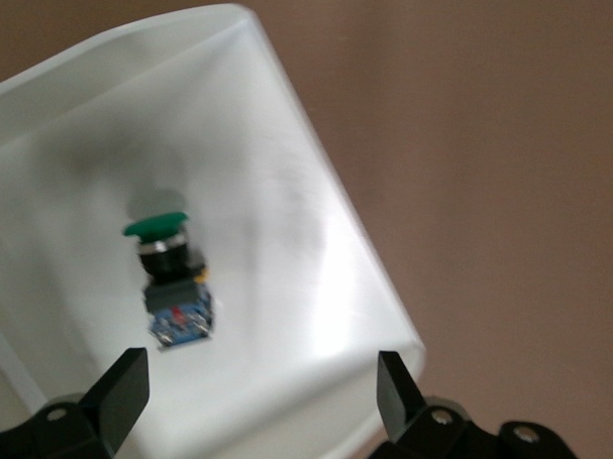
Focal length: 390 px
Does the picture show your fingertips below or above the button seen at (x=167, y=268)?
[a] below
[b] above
[a]
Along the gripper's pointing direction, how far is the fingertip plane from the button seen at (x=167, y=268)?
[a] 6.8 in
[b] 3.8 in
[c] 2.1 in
[b]
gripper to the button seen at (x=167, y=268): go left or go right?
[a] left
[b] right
[a]
